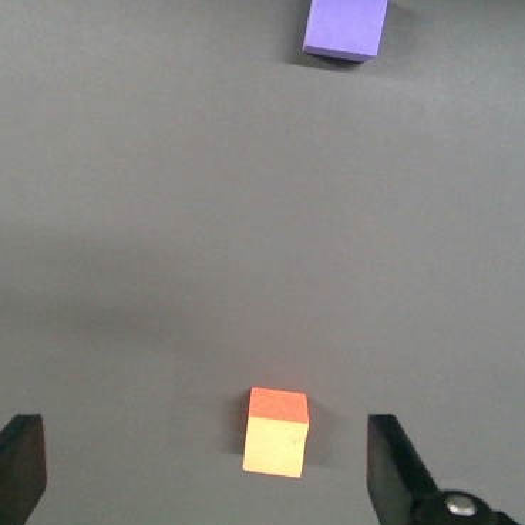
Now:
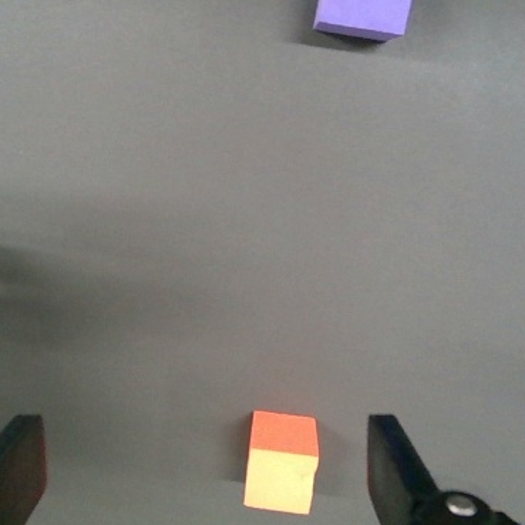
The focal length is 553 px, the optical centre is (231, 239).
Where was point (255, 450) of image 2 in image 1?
[252, 418]
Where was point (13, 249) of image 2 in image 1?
[40, 242]
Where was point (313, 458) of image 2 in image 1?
[304, 425]
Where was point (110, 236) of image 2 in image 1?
[125, 230]
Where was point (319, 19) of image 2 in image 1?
[306, 43]
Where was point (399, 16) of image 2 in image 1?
[372, 40]
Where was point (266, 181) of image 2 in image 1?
[262, 181]
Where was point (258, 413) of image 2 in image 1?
[255, 389]
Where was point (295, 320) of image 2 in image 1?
[287, 305]
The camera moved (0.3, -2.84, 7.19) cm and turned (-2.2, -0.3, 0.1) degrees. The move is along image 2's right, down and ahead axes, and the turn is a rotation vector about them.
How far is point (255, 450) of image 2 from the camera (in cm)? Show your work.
Same point in image 1: (252, 418)
Lens distortion: small
Corrected for the turn = (252, 418) rotated by (2.2, 0.3, -0.1) degrees = (255, 395)
Parallax in y = 395 - 450 = -55 px
Pixels from centre = 395 - 239 = 156 px
Depth = (focal length * move down - pixels from centre * move ahead) / parallax = (553 * (-2.84) - 156 * 7.19) / (-55) = (-1570.52 - 1121.64) / (-55) = -2692.16 / (-55) = 48.9 cm
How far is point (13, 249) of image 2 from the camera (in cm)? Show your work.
Same point in image 1: (40, 242)
Lens distortion: small
Corrected for the turn = (40, 242) rotated by (2.2, 0.3, -0.1) degrees = (43, 221)
Parallax in x = 43 - 13 = 30 px
Pixels from centre = 43 - 231 = -188 px
Depth = (focal length * move right - pixels from centre * move ahead) / parallax = (553 * 0.3 - (-188) * 7.19) / 30 = (165.9 - (-1351.72)) / 30 = 1517.62 / 30 = 50.6 cm
